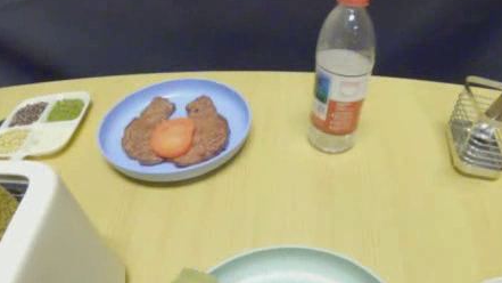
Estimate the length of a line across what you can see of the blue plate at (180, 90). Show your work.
True size ≈ 20.1 cm
Edges: (101, 149), (249, 112)
Apparent size = √((249 − 101)² + (149 − 112)²) = 153 px
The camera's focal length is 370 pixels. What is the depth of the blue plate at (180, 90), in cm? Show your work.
Distance = focal length × true size ÷ apparent size = 370 × 20.1 ÷ 153 = 48.6 cm
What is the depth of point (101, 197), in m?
0.422
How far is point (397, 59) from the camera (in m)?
0.616
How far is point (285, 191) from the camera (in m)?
0.402
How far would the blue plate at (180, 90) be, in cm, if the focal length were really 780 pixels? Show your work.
Distance = focal length × true size ÷ apparent size = 780 × 20.1 ÷ 153 = 102.5 cm
